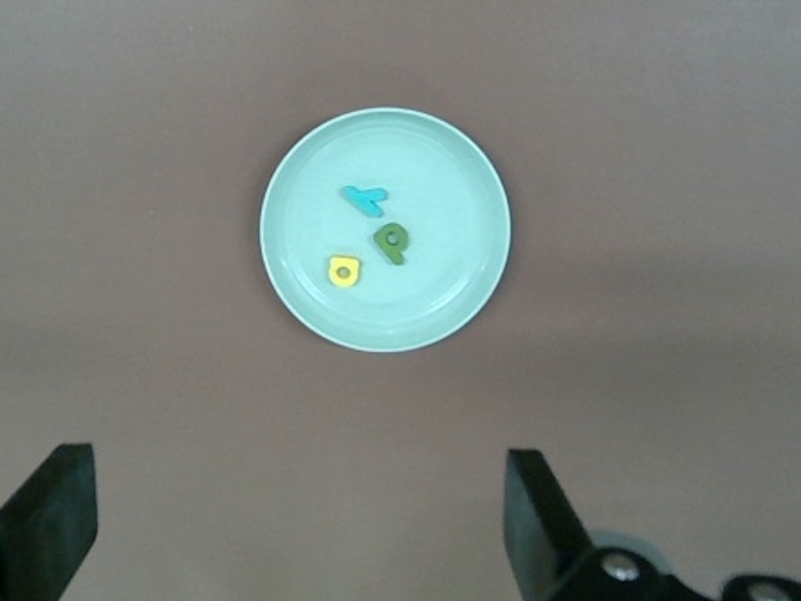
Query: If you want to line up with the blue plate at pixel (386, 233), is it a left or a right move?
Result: right
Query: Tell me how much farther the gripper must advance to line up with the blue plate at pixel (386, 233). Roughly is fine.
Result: 41 centimeters
